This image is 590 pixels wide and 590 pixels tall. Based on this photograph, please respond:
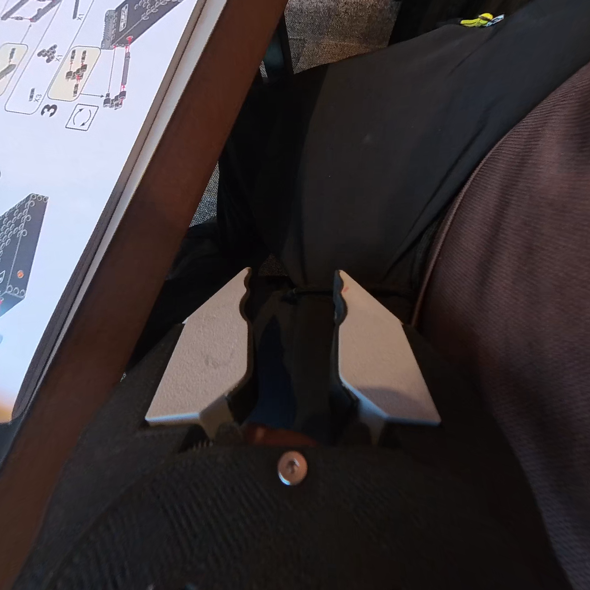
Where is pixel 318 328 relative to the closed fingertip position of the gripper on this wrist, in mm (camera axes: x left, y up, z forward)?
(-17, -38, 23)

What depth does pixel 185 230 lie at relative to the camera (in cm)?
11.5

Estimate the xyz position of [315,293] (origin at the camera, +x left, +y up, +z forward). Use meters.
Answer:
(-0.015, 0.001, 0.184)

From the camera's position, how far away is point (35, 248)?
87mm

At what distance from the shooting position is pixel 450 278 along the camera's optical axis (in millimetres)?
127

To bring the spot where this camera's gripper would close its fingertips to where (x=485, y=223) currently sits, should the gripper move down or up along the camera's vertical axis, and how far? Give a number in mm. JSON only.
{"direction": "up", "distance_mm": 20}

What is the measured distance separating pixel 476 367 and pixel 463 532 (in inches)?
3.23

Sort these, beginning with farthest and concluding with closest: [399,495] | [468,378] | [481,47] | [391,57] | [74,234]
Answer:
1. [391,57]
2. [481,47]
3. [468,378]
4. [74,234]
5. [399,495]

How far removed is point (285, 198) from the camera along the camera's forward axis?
203 millimetres

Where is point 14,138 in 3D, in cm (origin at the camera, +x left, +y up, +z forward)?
(11.4, 6.4, 10.1)

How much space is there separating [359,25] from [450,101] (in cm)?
116.7

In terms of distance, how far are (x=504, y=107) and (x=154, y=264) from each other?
213 mm

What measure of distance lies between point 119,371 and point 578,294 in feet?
0.556

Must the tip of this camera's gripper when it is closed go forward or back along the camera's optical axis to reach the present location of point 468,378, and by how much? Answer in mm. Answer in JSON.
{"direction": "back", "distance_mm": 42}

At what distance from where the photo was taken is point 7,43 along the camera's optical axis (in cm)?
11.5

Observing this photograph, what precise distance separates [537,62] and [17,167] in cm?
26.9

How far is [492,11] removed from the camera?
1.413 ft

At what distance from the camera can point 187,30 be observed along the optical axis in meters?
0.098

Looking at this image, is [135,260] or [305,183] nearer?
[135,260]

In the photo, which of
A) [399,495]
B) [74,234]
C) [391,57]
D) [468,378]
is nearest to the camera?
[399,495]

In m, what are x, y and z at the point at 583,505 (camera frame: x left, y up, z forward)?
(-0.084, -0.062, 0.072)

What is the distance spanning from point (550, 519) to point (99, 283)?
170mm

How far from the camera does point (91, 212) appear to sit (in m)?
0.087

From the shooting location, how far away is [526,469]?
0.281 feet

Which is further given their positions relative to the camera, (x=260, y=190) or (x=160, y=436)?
(x=260, y=190)

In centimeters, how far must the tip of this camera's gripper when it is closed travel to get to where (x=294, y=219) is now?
6.5
